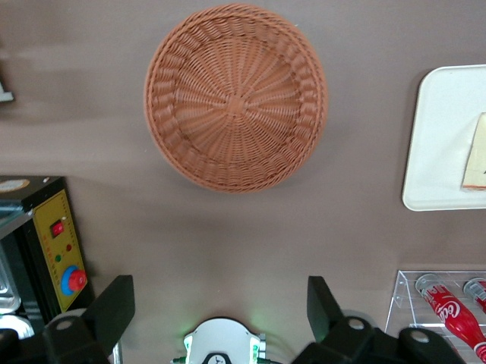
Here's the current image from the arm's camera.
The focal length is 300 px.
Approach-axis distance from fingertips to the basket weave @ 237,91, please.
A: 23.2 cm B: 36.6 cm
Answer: B
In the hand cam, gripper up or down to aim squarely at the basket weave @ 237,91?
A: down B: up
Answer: B
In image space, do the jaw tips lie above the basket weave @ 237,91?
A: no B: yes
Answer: A
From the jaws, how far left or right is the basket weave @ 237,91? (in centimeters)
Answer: Right 0.1 cm
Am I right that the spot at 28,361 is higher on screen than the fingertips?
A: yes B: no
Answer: B
